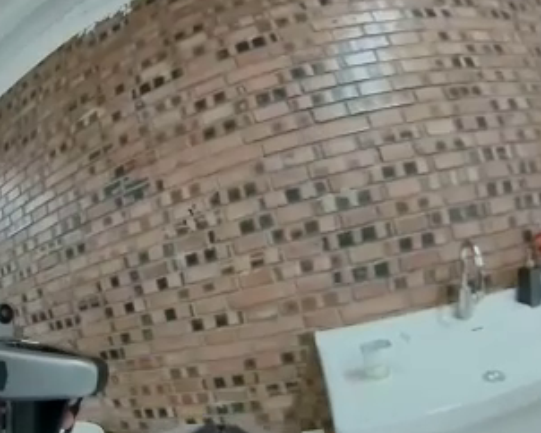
Input: Say whether point (x=384, y=110) is located less than 400 mm from the camera that shot this. Yes or no?
Output: no
Input: Camera-to-small cup at (x=375, y=358) range in millimetres? Tell me briefly.
Output: About 589 mm.
Input: What's the depth to point (x=389, y=294) in millimetres? Tell me briefly.
Output: Depth: 873 mm.
Input: I'd like the distance from the camera to point (x=233, y=149). Report lengths in millimetres. Tell me briefly.
Output: Roughly 976 mm.
Input: Tell me how far into the scene point (x=217, y=86) sits, measured from the camera. Report lengths in millimetres. Answer in a sentence.
Output: Its depth is about 1012 mm.
Input: How far off is point (x=402, y=170) from whoever took this picture in millimetres? Tell me briefly.
Output: 918 mm or so.
Input: Would you say point (x=165, y=220) lies more than 600 mm from where the camera is? Yes or no?
Output: yes
